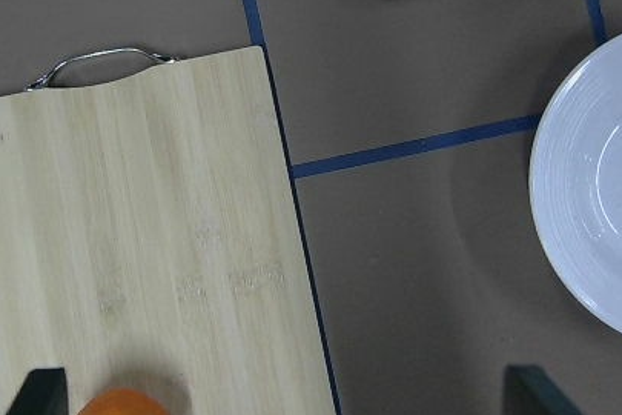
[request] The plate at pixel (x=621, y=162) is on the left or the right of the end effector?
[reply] Looks like right.
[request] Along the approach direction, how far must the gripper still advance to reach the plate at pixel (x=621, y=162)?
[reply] Estimated 34.0 cm.
